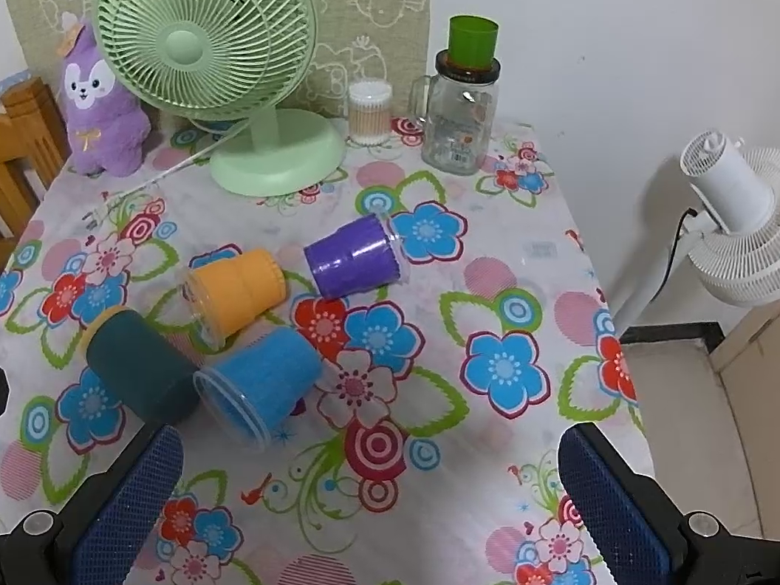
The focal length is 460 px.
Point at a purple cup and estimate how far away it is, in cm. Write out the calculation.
Pixel: (355, 259)
Edge pixels: (311, 272), (392, 244)
Apparent size = sqrt((392 - 311)^2 + (272 - 244)^2) = 86 px
True size ≈ 7.3 cm
Distance = focal length * true size / apparent size = 460 * 7.3 / 86 = 39.0 cm
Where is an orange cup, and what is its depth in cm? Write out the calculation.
Pixel: (237, 296)
Edge pixels: (218, 260), (256, 318)
Apparent size = sqrt((256 - 218)^2 + (318 - 260)^2) = 69 px
True size ≈ 6.0 cm
Distance = focal length * true size / apparent size = 460 * 6.0 / 69 = 40.0 cm
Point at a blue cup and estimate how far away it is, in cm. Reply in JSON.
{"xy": [263, 382], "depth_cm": 30.9}
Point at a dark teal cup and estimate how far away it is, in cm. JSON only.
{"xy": [145, 368], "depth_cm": 32.4}
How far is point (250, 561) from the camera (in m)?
0.286
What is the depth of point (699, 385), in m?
1.155
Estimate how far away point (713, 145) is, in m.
0.499
